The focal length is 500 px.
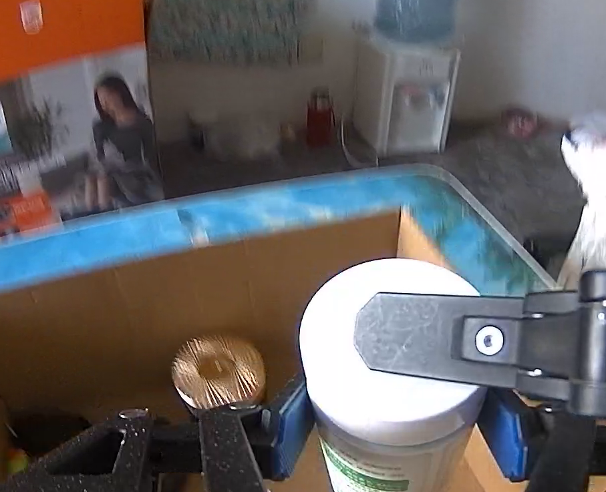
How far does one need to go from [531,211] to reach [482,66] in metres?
0.695

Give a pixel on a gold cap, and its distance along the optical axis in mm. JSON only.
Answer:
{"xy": [218, 362], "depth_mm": 303}

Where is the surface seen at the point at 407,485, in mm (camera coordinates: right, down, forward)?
(27, 66, 123)

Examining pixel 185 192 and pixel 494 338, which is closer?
pixel 494 338

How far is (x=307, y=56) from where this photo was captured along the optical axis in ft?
5.331

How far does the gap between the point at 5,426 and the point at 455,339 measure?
335mm

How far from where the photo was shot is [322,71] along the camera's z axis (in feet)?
5.467

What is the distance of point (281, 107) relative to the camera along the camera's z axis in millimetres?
1709

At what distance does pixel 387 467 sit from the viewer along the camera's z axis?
11.6 centimetres

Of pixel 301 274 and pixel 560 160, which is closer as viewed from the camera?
pixel 301 274

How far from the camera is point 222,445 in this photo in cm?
8.6

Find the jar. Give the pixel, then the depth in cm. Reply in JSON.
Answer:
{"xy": [392, 412], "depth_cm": 10.2}

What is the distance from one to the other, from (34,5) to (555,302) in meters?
0.979

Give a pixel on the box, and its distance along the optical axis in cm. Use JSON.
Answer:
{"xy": [58, 346], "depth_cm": 29.2}

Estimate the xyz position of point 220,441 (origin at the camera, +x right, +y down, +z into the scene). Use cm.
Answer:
(-1.6, 3.6, 8.7)

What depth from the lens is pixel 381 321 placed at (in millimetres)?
108

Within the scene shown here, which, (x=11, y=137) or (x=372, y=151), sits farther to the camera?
(x=372, y=151)

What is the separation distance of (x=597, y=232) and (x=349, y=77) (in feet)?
4.310

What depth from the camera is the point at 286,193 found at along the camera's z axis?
0.550 m

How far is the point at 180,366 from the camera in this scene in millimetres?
300
